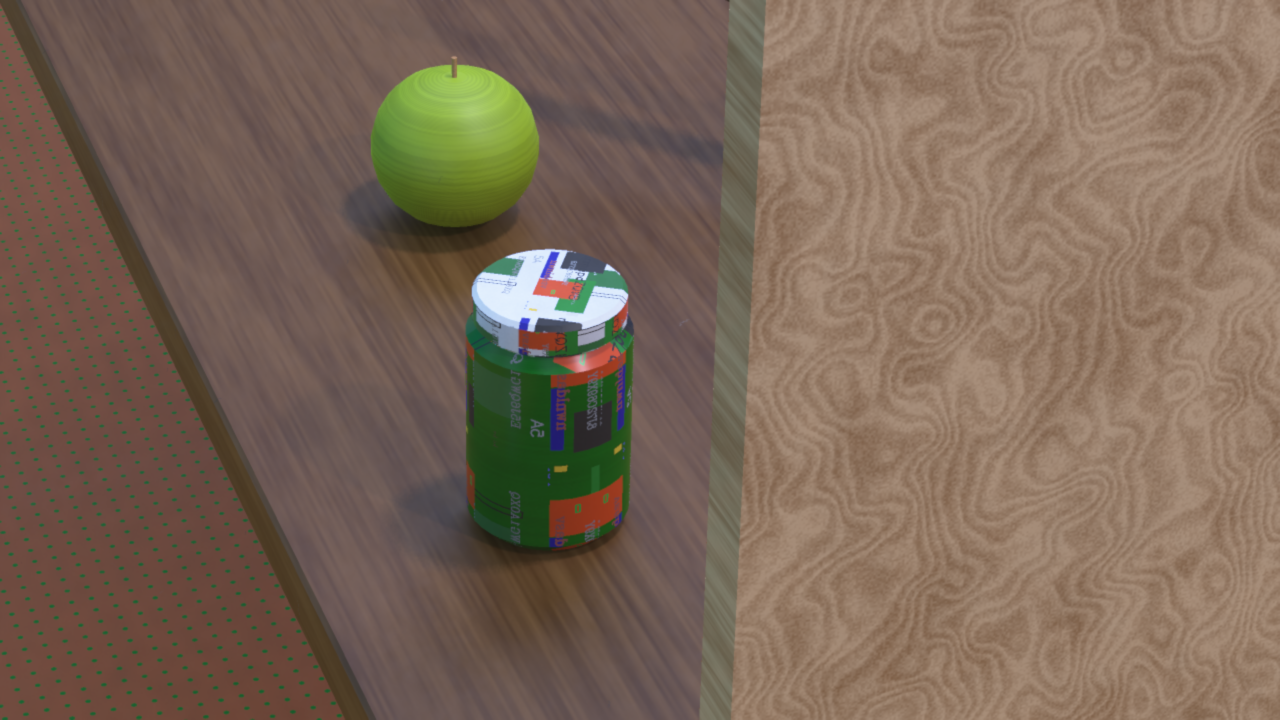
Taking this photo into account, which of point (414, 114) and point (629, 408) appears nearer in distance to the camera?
point (629, 408)

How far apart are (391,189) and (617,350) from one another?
27.1cm

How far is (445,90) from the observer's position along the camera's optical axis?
1.535 m

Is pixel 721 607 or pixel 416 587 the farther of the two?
pixel 416 587

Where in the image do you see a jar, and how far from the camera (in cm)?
(549, 399), 130.4 cm

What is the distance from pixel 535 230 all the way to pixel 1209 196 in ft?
2.636

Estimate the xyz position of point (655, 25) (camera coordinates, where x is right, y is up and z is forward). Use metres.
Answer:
(0.008, 0.179, 1.757)

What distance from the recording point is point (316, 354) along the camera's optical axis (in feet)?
4.835

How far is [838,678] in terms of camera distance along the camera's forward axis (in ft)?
2.718

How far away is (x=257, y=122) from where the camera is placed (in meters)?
1.656

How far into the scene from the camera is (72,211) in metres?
2.849

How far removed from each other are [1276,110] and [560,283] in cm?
56.6

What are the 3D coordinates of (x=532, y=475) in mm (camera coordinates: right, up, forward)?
(-43, -47, 1325)

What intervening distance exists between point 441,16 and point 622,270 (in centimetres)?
27.9

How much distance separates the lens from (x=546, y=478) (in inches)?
52.15

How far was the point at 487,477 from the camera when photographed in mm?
1337

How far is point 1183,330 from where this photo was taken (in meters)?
0.810

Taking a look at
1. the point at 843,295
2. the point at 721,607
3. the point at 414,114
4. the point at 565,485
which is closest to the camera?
the point at 843,295
